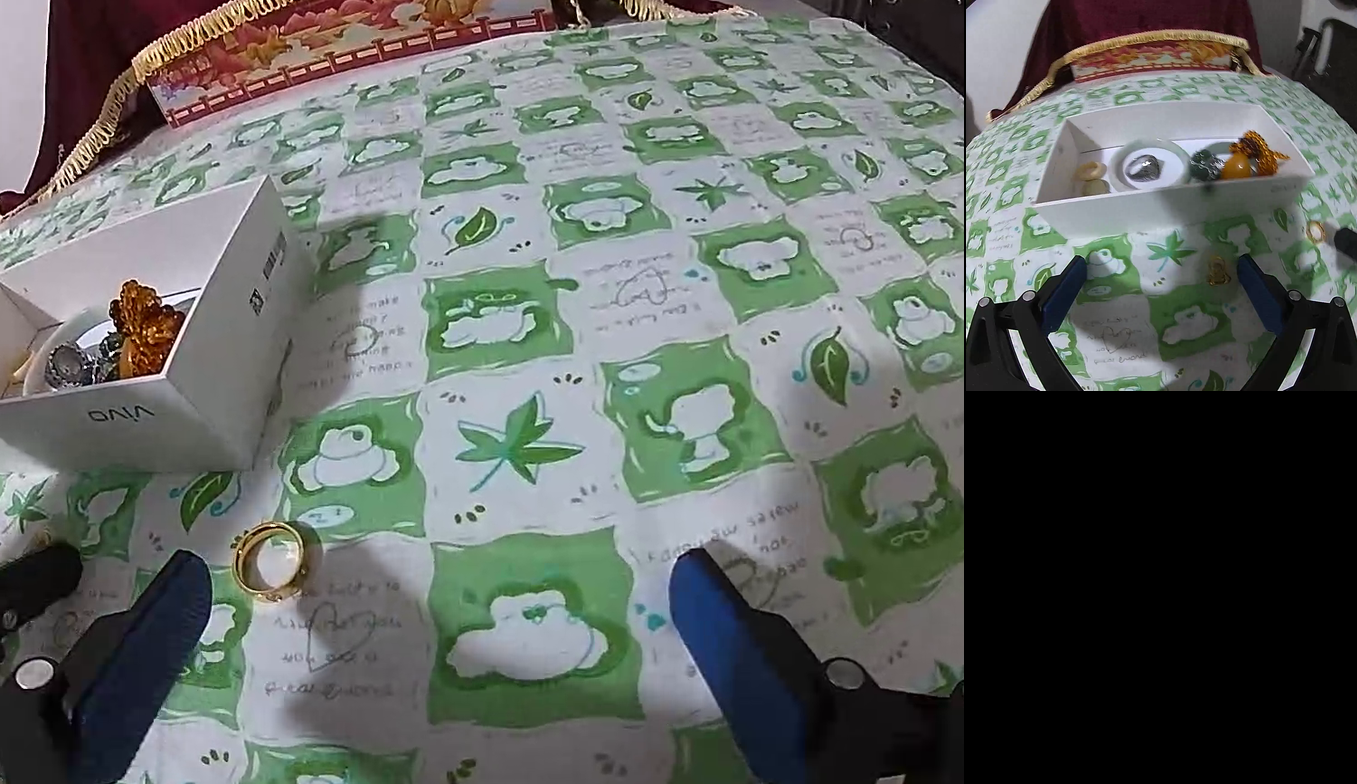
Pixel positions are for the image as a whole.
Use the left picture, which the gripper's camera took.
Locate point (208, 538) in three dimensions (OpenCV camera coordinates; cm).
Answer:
(-7.6, 4.1, 13.9)

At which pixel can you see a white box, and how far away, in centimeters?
(154,413), 13.2 centimeters

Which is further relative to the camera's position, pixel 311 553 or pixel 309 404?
pixel 309 404

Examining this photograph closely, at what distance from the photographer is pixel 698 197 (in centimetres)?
19.5

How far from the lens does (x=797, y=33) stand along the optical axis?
317 millimetres

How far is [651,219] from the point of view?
189mm

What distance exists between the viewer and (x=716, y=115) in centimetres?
23.9

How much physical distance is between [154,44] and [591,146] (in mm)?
428

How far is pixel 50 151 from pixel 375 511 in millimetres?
605

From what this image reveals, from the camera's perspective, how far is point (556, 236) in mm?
190

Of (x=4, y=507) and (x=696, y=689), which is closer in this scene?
(x=696, y=689)

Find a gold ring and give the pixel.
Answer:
(274, 559)

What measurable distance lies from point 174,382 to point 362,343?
0.07 meters

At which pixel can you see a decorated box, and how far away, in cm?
(354, 37), 40.3 cm

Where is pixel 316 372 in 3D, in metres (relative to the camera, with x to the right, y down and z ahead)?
(-0.052, -0.006, 0.171)

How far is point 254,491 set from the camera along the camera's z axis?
0.15 m

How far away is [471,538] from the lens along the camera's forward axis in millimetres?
126

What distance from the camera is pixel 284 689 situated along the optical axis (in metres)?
0.11

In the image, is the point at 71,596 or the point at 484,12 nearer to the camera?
the point at 71,596
